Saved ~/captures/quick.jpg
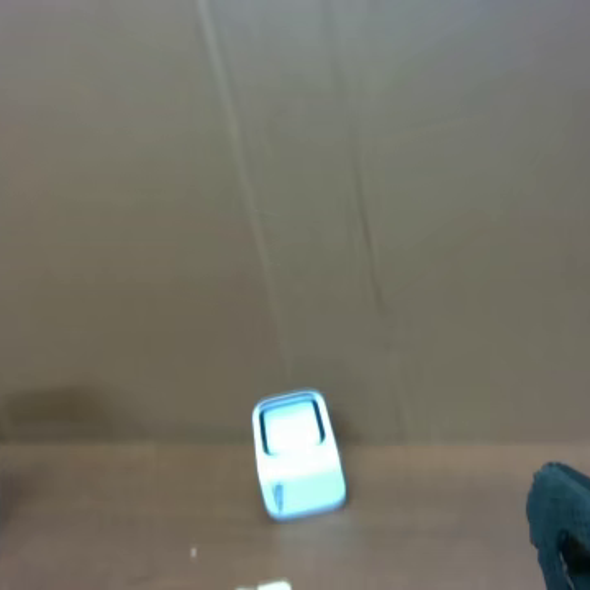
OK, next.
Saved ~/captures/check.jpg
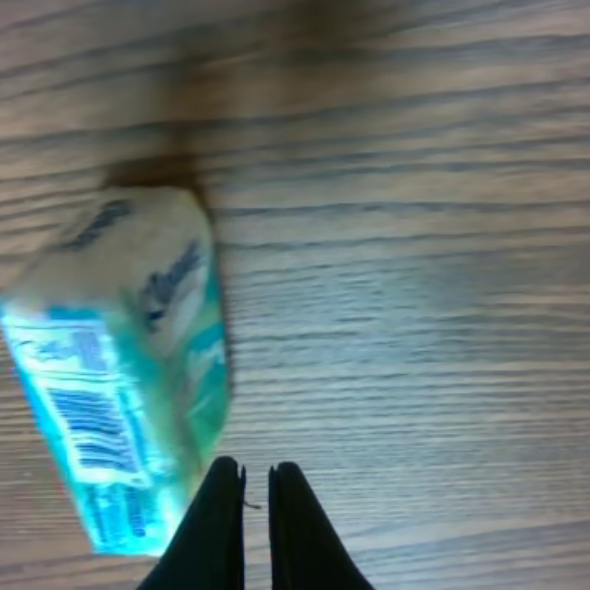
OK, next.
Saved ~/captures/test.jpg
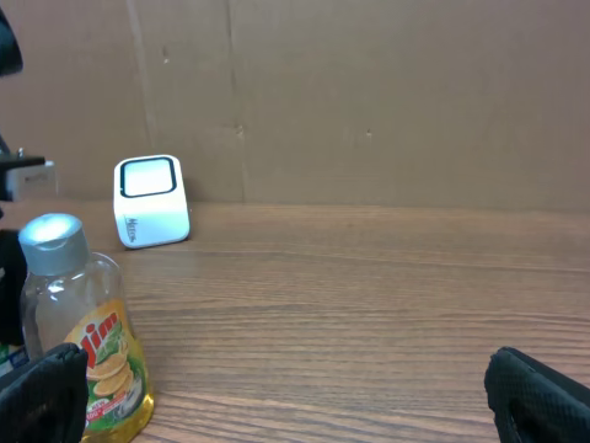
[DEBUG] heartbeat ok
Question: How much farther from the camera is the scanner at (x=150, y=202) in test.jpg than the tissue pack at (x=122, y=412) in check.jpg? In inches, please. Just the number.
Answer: 16.3

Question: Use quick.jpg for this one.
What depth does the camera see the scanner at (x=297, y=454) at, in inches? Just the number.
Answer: 23.0

